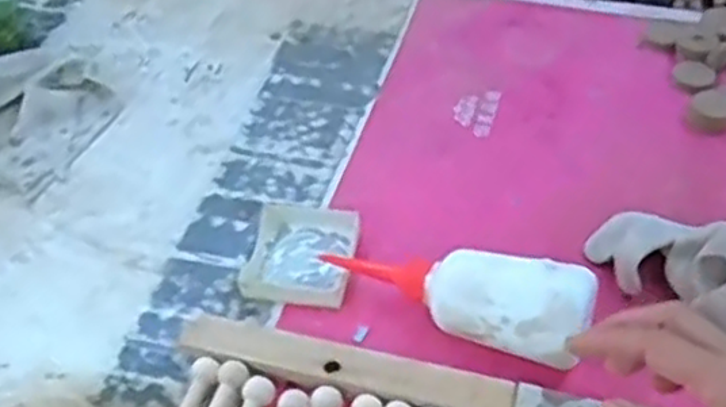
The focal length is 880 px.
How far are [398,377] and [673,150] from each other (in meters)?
0.31

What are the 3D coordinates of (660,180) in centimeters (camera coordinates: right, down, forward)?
(22.9, -1.8, 67.1)

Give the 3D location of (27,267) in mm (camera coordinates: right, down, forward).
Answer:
(-237, 45, 634)

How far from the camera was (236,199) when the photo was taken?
0.67 m

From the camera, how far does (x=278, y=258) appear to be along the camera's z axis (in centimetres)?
62.7

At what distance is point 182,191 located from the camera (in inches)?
26.87

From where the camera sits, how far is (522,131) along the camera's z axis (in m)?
0.72

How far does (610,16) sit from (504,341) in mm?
389

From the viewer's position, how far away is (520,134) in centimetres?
71.6

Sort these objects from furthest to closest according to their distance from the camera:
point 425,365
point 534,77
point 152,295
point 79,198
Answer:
1. point 534,77
2. point 79,198
3. point 152,295
4. point 425,365

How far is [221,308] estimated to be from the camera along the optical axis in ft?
1.96

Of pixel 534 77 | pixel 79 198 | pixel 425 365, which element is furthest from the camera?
pixel 534 77

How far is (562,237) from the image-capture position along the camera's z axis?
0.65m

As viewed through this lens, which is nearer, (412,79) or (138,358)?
(138,358)

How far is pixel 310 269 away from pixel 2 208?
0.804 ft

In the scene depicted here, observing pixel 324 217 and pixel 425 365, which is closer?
pixel 425 365

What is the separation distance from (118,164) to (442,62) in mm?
286

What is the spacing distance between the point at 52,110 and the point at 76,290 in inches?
7.35

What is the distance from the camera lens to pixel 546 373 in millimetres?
529

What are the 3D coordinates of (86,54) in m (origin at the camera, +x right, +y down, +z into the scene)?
(-0.243, -0.131, 0.791)

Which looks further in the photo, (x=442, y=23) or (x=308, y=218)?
(x=442, y=23)

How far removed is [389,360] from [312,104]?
0.924ft

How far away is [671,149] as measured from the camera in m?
0.69
